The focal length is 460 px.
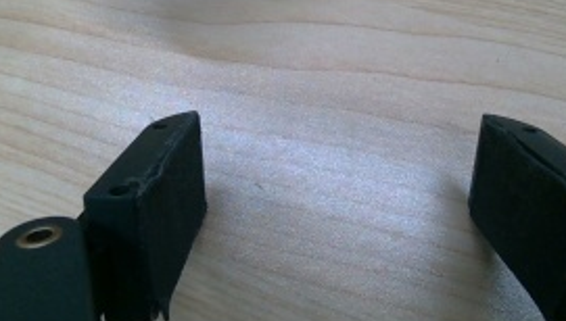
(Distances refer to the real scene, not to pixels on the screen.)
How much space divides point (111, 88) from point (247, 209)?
0.051 meters

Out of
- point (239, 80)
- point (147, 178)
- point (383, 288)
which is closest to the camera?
point (147, 178)

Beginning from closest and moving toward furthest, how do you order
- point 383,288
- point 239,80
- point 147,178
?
point 147,178
point 383,288
point 239,80

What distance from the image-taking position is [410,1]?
0.133m

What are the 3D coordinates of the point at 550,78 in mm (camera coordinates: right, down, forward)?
(73, -23, 120)

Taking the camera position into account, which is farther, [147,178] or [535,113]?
[535,113]

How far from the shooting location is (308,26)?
13.0 cm

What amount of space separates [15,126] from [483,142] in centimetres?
11.2

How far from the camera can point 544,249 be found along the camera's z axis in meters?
0.068

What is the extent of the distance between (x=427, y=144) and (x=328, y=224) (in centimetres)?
3.2

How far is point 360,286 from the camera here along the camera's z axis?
99 millimetres

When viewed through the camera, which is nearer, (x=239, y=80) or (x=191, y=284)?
(x=191, y=284)

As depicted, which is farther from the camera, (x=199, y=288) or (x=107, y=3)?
(x=107, y=3)

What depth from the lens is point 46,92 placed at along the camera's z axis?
123 millimetres

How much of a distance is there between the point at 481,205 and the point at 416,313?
0.026 meters

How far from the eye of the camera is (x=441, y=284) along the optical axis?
98mm

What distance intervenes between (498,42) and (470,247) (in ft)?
0.202

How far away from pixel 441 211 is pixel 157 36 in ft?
0.297

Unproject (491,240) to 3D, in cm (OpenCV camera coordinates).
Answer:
(4.0, 1.6, 8.7)

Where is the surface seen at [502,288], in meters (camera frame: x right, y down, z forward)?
(0.047, 0.028, 0.097)

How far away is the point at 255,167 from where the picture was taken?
0.111m

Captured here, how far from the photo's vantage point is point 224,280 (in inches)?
3.94

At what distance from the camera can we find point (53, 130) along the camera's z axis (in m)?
0.118
